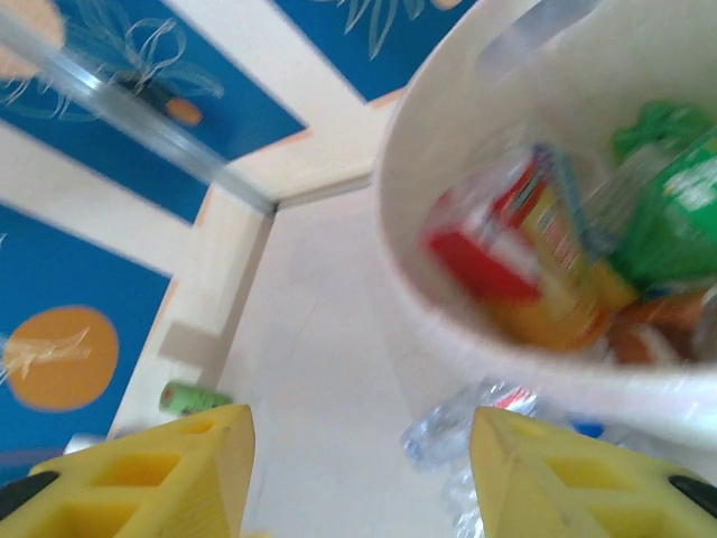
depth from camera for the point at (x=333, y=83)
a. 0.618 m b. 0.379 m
a
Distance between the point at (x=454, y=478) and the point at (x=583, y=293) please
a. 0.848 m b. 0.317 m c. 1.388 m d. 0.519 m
b
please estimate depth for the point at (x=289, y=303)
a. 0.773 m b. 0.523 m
a
